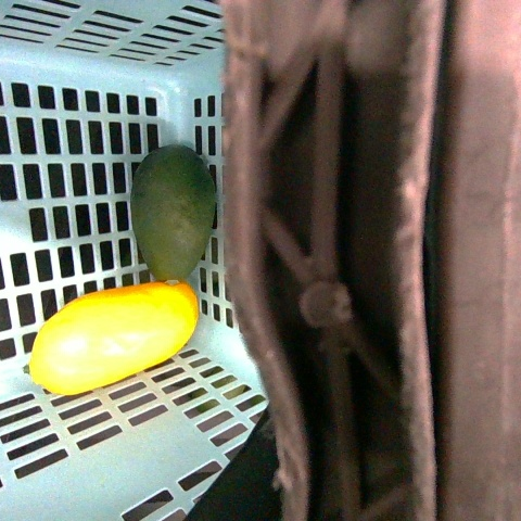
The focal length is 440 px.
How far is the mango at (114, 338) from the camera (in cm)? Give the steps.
Physical size ≈ 5.9 cm
Endpoints: (97, 291), (128, 377)
Size in pixels = √((128 − 97)² + (377 − 291)²) = 91 px
Depth = focal length × physical size / size in pixels = 440 × 5.9 / 91 = 28.5 cm
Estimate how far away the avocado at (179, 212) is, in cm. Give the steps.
Physical size ≈ 5.1 cm
Endpoints: (131, 212), (215, 212)
Size in pixels = 215 − 131 = 84 px
Depth = focal length × physical size / size in pixels = 440 × 5.1 / 84 = 26.7 cm
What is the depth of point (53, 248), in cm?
27.4
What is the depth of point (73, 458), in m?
0.23
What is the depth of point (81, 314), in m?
0.26
